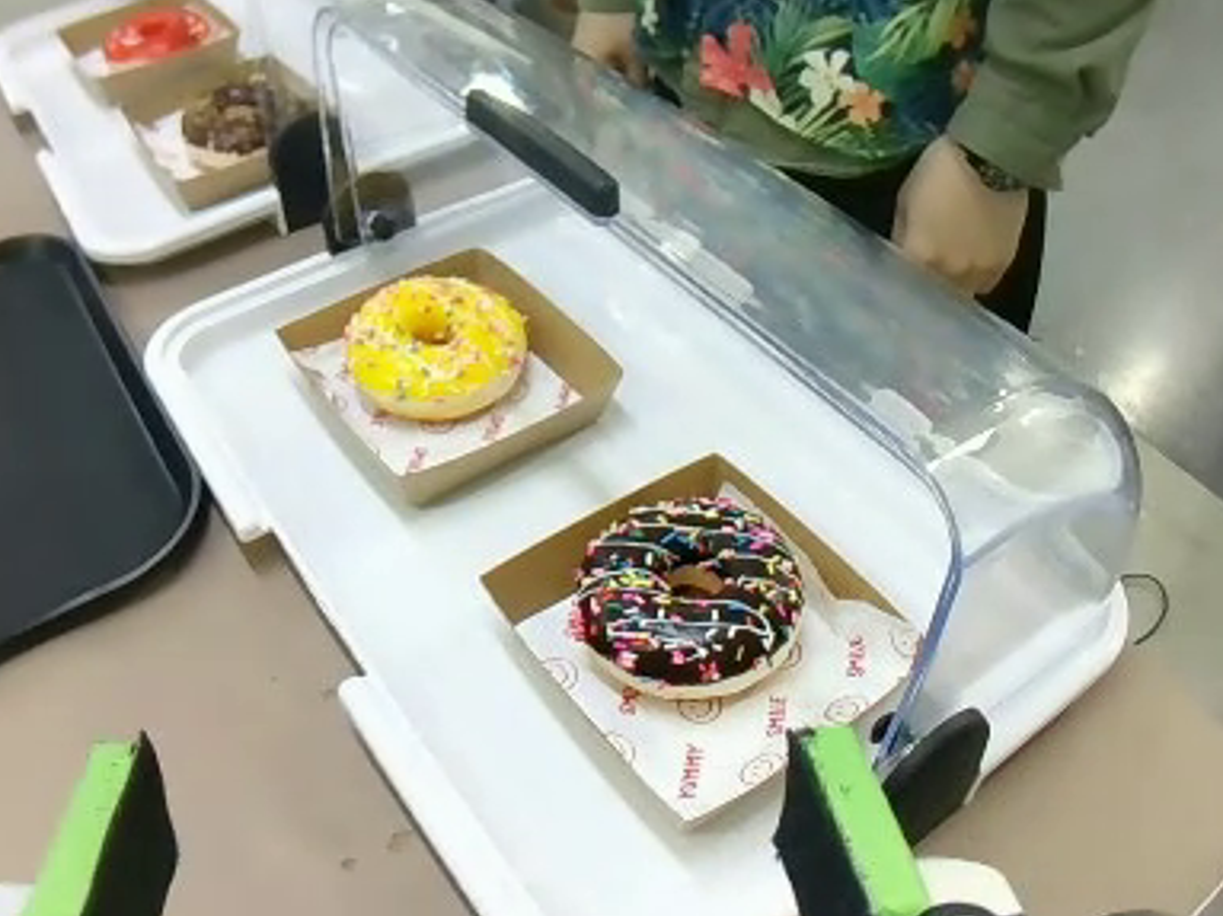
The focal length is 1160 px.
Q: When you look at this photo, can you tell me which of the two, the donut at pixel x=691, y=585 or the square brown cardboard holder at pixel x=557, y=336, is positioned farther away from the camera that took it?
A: the square brown cardboard holder
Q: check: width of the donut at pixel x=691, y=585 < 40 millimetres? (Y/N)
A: N
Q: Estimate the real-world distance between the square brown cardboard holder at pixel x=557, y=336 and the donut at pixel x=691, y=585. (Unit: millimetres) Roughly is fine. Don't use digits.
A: one hundred ninety-three millimetres
